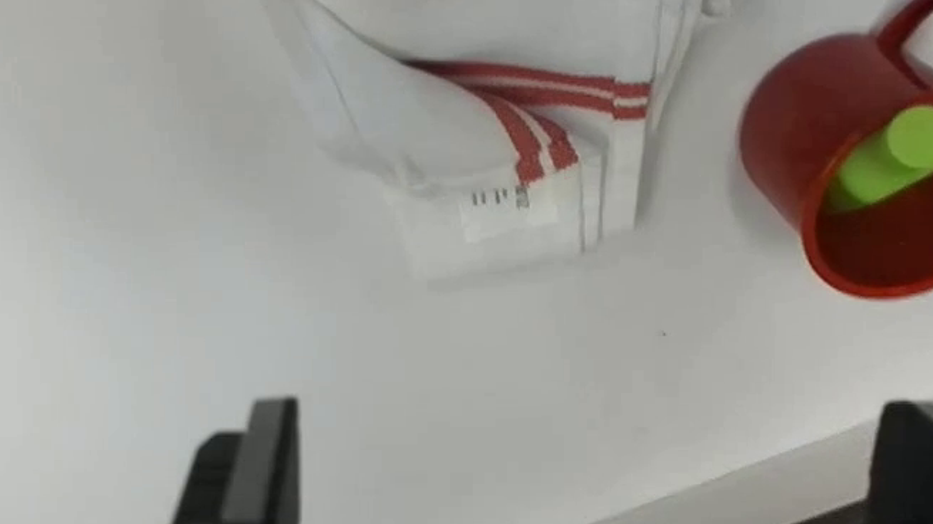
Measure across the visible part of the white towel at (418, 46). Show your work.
Physical size: about 15.3 cm
Opposite edges: (273, 20), (667, 92)
Size in pixels = sqrt((667 - 273)^2 + (92 - 20)^2) = 401 px
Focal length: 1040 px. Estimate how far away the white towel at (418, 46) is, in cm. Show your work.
Distance from the camera = focal length * physical size / size in pixels = 1040 * 15.3 / 401 = 39.7 cm
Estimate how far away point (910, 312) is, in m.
0.526
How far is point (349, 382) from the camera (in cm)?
51.3
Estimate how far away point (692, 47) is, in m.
0.427
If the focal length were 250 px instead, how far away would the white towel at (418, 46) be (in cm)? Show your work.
Distance from the camera = focal length * physical size / size in pixels = 250 * 15.3 / 401 = 9.5 cm
